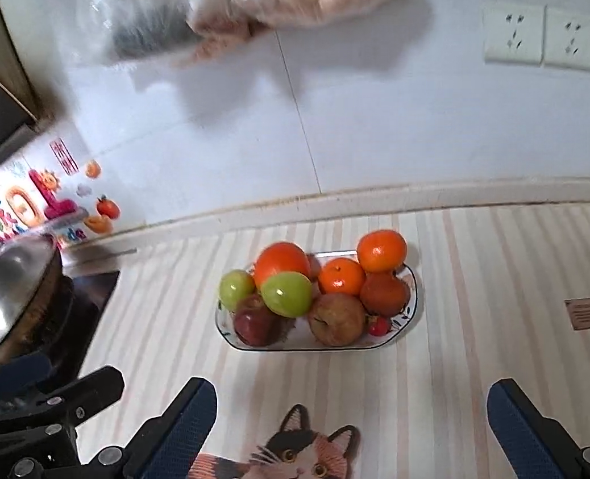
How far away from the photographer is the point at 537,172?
476mm

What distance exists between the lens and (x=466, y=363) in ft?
1.16

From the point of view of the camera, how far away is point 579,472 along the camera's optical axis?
0.156 feet

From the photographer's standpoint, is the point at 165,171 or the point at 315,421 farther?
the point at 165,171

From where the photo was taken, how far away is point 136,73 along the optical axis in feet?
1.51

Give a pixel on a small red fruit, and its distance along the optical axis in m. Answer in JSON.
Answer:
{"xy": [379, 325], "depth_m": 0.394}

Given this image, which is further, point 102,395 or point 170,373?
point 170,373

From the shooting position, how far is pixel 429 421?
31.8cm

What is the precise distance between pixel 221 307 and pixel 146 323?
169mm

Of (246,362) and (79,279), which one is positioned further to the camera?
(79,279)

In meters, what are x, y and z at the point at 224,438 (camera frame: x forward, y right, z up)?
(0.372, -0.094, -0.237)

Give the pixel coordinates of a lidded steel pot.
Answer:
(4, 289)

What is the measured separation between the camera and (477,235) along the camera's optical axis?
1.603ft

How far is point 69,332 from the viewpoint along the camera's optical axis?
57.2cm

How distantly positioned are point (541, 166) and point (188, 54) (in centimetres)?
55.3

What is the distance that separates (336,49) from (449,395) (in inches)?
17.66

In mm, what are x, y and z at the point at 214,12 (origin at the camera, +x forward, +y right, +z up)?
(301, -91, 235)

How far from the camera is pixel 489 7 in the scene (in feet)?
1.05

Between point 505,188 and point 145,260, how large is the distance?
2.263 ft

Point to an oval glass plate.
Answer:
(412, 315)
